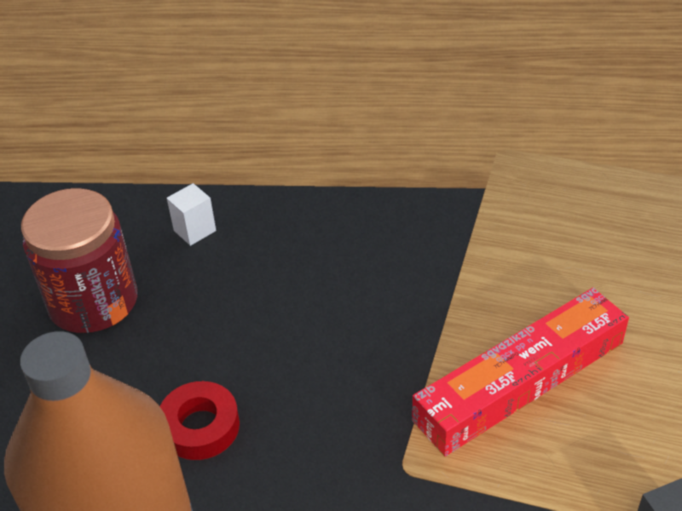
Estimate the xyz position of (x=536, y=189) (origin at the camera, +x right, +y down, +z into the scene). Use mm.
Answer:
(196, -66, 1013)

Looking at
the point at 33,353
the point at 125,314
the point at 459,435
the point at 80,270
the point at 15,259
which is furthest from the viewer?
the point at 15,259

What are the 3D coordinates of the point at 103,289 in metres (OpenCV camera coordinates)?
(-0.204, 0.030, 0.870)

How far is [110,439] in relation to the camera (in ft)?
1.655

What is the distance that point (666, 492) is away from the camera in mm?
716

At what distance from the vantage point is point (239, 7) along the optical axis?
2.802 m

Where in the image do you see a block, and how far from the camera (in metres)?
(191, 214), 0.955 metres

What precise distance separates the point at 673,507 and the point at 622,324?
7.16 inches

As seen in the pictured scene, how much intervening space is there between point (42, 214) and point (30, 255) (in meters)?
0.037

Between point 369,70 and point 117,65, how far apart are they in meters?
0.657

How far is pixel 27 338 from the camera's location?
0.903 meters

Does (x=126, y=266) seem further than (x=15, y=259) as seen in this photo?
No

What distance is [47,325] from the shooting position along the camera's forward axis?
912 mm

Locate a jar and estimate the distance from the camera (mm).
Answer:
(79, 260), 840 mm

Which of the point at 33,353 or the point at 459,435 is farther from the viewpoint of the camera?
the point at 459,435

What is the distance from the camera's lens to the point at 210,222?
3.212 feet

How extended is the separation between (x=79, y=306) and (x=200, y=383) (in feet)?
0.430

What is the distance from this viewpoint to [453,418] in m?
0.779

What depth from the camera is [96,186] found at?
1044 millimetres
